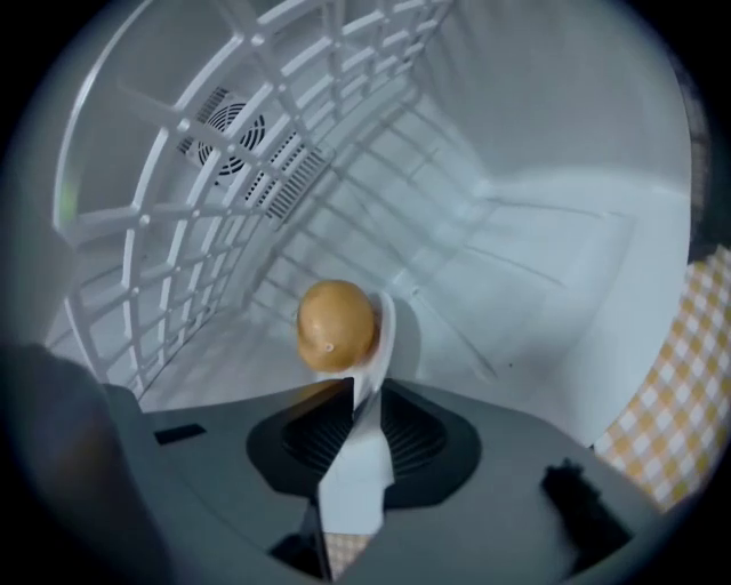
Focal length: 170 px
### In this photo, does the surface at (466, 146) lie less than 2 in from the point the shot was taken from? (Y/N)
N

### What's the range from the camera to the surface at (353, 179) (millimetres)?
approximately 155 mm

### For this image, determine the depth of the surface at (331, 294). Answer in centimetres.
approximately 12.7 cm

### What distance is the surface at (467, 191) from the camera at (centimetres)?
approximately 16.8 cm

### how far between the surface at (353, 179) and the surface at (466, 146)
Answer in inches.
approximately 5.4 in

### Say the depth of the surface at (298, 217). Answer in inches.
approximately 6.4 in

